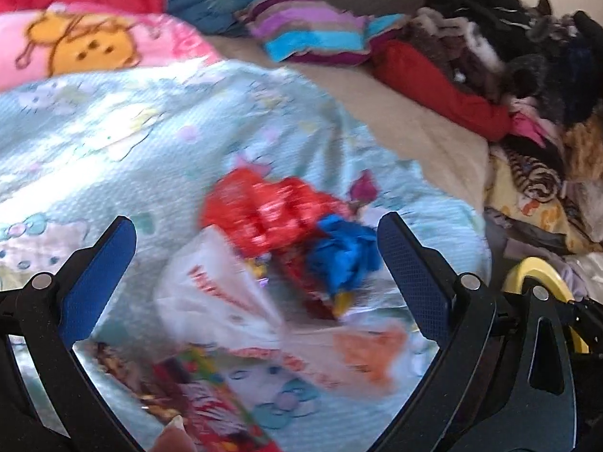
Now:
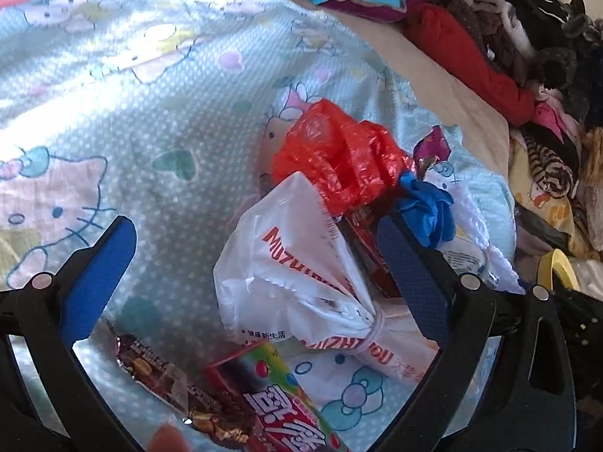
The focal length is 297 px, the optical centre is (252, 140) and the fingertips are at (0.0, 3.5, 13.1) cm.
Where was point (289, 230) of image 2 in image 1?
[209, 268]
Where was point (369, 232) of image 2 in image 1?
[297, 267]
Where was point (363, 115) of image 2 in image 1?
[309, 167]
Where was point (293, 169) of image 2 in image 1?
[209, 223]
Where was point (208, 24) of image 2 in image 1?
[170, 100]
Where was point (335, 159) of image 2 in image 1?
[251, 212]
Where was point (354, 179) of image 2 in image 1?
[266, 227]
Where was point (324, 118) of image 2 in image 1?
[240, 182]
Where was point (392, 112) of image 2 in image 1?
[340, 159]
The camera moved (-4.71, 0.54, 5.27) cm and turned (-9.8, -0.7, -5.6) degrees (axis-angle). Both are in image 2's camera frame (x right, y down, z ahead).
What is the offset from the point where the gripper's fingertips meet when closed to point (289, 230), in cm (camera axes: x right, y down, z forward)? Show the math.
Same point in image 1: (209, 268)
Lens distortion: too large to triangulate
Estimated depth ≈ 12.6 cm
Right of the camera ≈ 1.6 cm
Down from the camera ≈ 4.0 cm
Offset = (right, down, depth) - fingertips = (1.6, 4.0, 12.6) - (0.0, 3.5, 13.1) = (1.6, 0.5, -0.5) cm
Between the fingers? yes
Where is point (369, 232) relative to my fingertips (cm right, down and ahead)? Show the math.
Same point in image 1: (297, 267)
Lens distortion: too large to triangulate
Estimated depth ≈ 17.7 cm
Right of the camera ≈ 7.7 cm
Down from the camera ≈ 6.1 cm
Offset = (right, down, depth) - fingertips = (7.7, 6.1, 17.7) - (0.0, 3.5, 13.1) = (7.7, 2.6, 4.6) cm
Between the fingers? no
